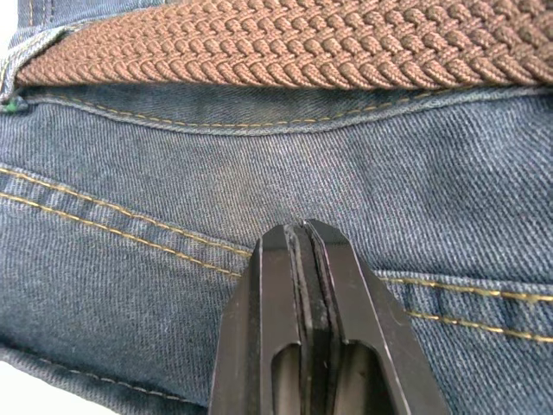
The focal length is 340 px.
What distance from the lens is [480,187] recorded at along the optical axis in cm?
8.1

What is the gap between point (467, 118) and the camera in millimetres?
82

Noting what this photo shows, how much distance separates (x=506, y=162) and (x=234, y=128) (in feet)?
0.247

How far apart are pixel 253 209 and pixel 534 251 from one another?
0.234 ft

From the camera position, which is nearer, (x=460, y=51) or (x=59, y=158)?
(x=460, y=51)

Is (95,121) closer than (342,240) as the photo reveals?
No

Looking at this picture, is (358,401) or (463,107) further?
(463,107)

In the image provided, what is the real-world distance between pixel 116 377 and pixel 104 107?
0.088 metres

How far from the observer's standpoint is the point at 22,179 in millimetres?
115

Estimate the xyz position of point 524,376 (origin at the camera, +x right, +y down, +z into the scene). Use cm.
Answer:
(5.3, 3.7, 7.1)

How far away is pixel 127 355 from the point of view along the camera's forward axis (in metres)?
0.097

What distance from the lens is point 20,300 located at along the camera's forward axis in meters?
0.103

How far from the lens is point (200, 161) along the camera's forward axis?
110 millimetres

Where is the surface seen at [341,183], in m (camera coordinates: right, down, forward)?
(0.019, -0.006, 0.096)

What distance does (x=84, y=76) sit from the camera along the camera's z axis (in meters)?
0.114

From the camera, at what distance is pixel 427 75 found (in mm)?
86

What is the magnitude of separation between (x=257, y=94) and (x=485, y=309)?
0.280ft
